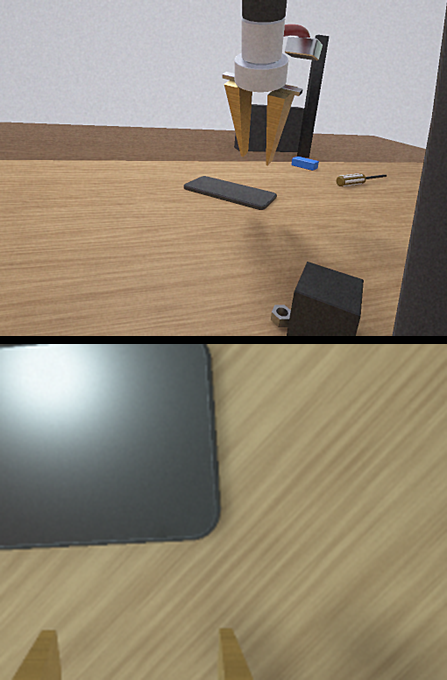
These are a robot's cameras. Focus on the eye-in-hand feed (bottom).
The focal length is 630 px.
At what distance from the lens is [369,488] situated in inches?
9.16

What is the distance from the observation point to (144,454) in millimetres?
228

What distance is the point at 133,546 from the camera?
0.24 metres

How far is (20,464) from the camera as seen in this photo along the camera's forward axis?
23.1cm

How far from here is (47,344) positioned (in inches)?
8.85

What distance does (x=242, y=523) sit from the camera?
237mm

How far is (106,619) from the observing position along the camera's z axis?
0.24 metres
